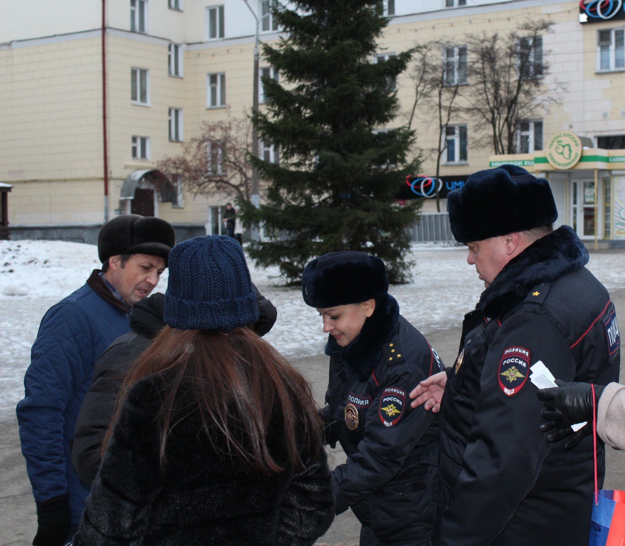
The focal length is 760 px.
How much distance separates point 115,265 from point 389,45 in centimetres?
3335

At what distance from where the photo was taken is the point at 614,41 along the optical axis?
102ft

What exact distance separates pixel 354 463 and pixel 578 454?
29.5 inches

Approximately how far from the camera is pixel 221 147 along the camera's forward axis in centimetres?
3250

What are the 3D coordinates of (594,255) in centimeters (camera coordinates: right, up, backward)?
(824, 50, -2225)

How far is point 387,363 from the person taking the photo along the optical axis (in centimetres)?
267

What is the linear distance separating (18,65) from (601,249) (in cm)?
2717

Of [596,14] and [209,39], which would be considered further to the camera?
[209,39]

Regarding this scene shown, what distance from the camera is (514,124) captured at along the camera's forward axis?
31.9 metres

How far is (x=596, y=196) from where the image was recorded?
80.8 feet

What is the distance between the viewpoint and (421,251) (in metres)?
28.0

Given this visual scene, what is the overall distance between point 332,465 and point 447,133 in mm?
30753

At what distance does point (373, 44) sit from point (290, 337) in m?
7.94

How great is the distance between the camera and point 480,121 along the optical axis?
33125 millimetres

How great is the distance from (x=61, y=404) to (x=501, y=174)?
1697mm

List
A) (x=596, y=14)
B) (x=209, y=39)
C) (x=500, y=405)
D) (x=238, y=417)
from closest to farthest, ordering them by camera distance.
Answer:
(x=238, y=417) < (x=500, y=405) < (x=596, y=14) < (x=209, y=39)

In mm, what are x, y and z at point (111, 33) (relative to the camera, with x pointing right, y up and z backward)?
(-8803, 10499, -33281)

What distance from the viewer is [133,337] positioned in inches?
94.5

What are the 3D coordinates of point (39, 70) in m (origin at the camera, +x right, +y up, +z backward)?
(-12.64, 9.38, -35.19)

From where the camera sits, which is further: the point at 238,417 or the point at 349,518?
the point at 349,518

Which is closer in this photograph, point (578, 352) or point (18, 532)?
point (578, 352)

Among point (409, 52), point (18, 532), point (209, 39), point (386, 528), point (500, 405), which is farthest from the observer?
point (209, 39)

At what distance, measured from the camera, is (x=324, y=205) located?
15578 millimetres
